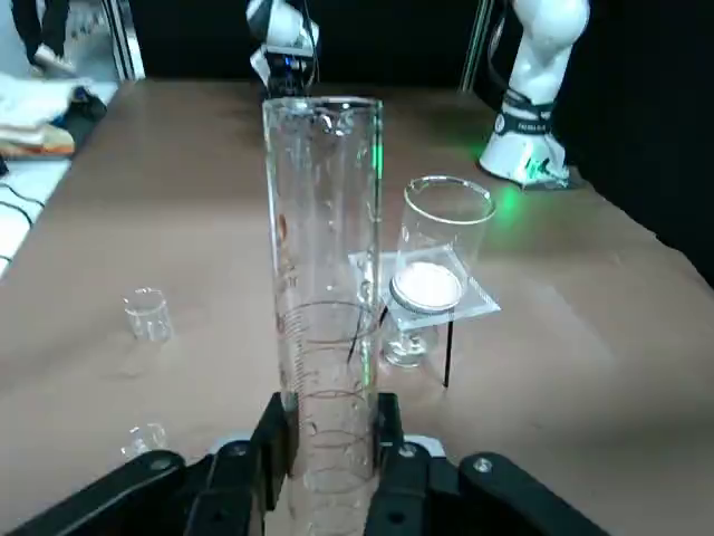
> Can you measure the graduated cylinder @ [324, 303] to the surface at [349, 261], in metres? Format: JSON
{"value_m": 0.014}
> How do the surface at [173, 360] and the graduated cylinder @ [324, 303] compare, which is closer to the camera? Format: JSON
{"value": "graduated cylinder @ [324, 303]"}
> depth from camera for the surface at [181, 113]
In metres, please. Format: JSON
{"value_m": 1.176}
